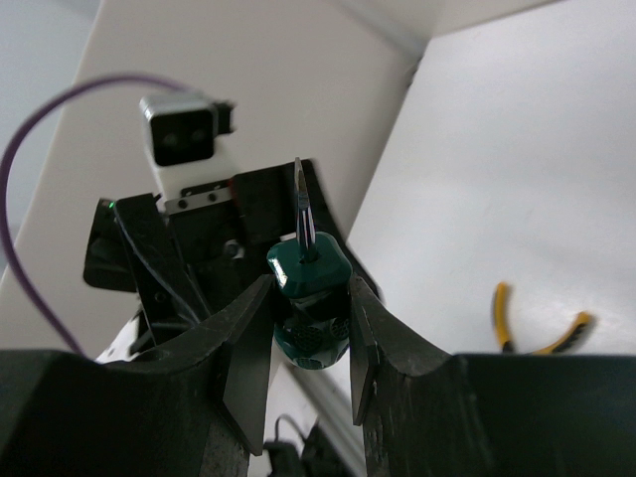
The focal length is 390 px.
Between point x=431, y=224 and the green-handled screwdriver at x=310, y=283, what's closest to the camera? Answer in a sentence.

From the camera's viewpoint, the closer of point x=431, y=224 and the green-handled screwdriver at x=310, y=283 is the green-handled screwdriver at x=310, y=283.

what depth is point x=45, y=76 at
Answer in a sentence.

Along the camera's viewing axis, point x=45, y=76 is 971 millimeters out.

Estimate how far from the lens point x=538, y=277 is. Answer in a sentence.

The distance between the camera and point x=538, y=277 comes out to 465 millimeters.

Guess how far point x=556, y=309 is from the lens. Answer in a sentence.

The camera is separated from point x=556, y=309 by 435 millimeters.

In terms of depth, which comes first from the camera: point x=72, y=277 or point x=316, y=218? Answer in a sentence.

Depth-wise, of point x=72, y=277 and point x=316, y=218, the nearer is point x=316, y=218.

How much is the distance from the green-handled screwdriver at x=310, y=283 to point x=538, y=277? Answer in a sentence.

The straight-line distance between the green-handled screwdriver at x=310, y=283 and point x=538, y=277 is 425 millimeters.

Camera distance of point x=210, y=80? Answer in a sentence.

From the viewpoint of this photo, point x=210, y=80 is 694 millimeters away.

